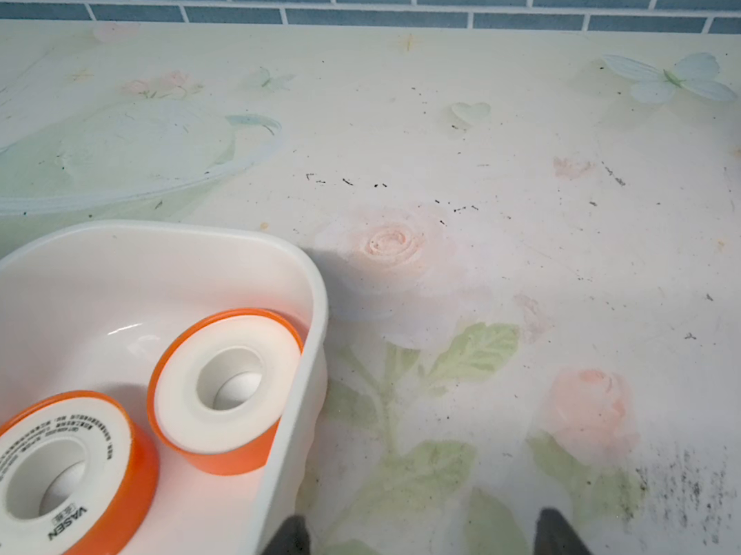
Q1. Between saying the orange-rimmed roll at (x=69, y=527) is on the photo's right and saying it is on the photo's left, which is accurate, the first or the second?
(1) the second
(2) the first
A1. 1

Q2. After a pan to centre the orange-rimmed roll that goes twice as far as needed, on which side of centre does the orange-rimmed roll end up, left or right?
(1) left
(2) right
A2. 2

